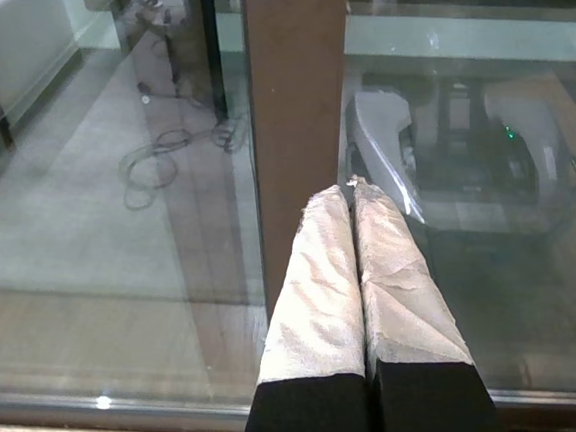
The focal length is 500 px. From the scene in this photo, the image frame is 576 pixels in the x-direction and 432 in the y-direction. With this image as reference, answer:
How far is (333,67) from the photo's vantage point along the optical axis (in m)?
0.387

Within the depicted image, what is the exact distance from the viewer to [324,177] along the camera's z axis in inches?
18.46

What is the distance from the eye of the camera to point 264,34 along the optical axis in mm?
368

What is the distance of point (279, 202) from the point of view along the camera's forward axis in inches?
19.48

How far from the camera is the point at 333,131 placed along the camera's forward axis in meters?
0.431

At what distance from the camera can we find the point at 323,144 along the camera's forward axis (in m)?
0.440

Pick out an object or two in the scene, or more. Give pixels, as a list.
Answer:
- floor track (40, 401)

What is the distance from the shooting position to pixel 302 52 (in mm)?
378

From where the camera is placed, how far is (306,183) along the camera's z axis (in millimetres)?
476
